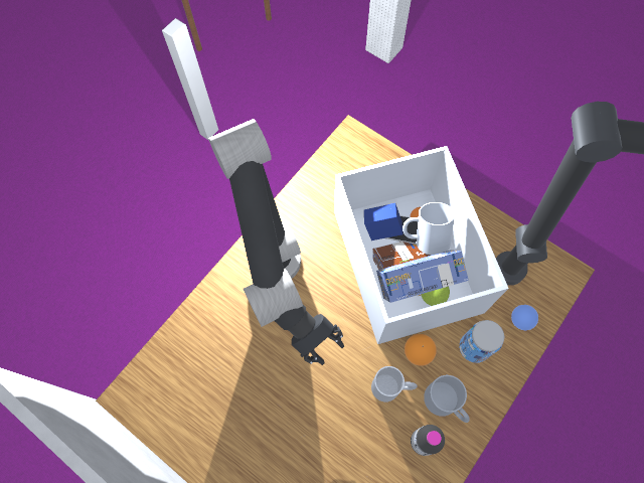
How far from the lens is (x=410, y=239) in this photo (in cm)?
150.6

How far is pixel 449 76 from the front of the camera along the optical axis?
105.78 inches

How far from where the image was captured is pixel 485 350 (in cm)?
134.7

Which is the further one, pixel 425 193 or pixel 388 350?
pixel 425 193

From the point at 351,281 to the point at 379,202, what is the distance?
9.95 inches

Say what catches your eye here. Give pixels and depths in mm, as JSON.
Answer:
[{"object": "box", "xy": [422, 276], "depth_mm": 1351}, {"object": "bottle", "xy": [428, 440], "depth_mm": 1258}, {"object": "jar", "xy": [482, 341], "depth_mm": 1349}, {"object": "mug", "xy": [389, 383], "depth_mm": 1449}]

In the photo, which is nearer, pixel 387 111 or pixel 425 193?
pixel 425 193

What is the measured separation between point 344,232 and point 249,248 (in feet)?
1.273

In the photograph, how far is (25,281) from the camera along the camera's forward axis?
2314 mm

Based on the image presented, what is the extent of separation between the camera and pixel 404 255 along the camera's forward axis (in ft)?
4.819

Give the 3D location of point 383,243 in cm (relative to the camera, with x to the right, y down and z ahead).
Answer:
(17.4, 0.4, 159.8)

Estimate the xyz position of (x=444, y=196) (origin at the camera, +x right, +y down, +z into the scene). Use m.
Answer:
(0.335, -0.123, 1.559)

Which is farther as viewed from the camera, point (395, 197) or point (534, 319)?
point (395, 197)

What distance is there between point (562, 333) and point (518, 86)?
1.176m

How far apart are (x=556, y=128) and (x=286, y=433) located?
191.4 cm

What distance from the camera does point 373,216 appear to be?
147.9cm

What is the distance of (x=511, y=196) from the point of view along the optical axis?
8.021 ft

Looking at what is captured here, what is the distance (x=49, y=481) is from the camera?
2.027m
